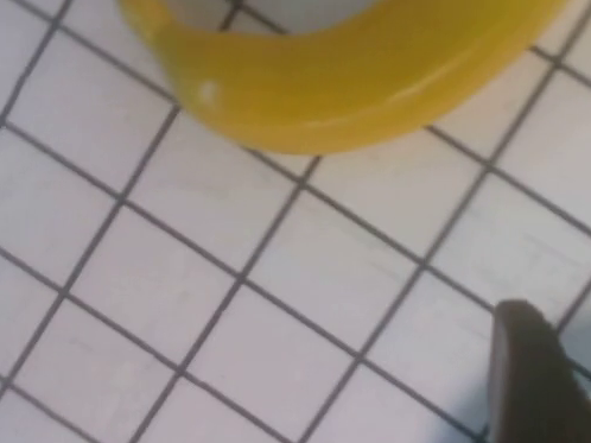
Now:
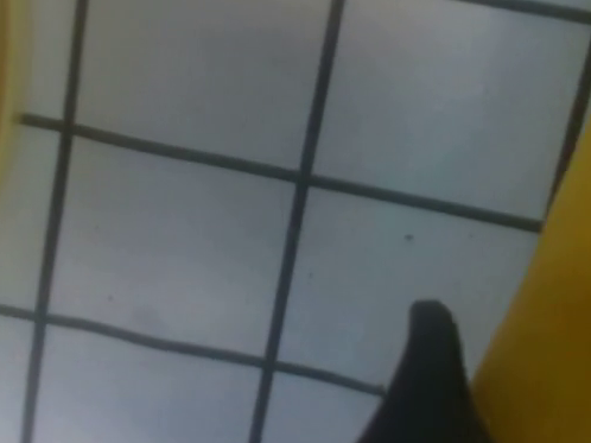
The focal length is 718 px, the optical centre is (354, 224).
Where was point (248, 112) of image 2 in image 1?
out of view
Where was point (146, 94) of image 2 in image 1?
out of view
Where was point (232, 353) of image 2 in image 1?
out of view
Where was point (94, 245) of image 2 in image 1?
out of view
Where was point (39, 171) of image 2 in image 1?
out of view
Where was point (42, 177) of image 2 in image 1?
out of view
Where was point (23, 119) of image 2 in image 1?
out of view
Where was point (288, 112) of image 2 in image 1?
out of view
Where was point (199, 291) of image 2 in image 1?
out of view
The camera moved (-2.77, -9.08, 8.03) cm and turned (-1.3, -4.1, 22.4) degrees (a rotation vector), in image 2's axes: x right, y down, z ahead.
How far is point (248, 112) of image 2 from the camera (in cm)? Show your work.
Match in image 1: out of view, so can't triangulate
Depth by eye ≈ 15.3 cm
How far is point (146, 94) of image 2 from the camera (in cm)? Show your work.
Match in image 1: out of view, so can't triangulate
Depth by eye ≈ 15.5 cm
